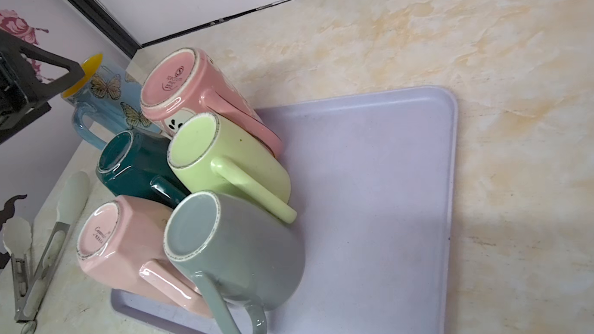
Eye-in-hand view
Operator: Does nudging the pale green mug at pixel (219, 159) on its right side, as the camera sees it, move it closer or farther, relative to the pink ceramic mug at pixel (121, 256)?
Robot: closer
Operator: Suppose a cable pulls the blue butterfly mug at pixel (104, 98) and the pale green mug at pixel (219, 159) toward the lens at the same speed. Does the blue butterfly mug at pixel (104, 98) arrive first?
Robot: no
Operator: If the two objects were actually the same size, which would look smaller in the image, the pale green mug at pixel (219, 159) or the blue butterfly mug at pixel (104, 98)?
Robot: the blue butterfly mug
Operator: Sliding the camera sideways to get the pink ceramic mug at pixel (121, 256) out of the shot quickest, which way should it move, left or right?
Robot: right
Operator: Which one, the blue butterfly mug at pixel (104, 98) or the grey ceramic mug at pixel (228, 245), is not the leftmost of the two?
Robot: the grey ceramic mug
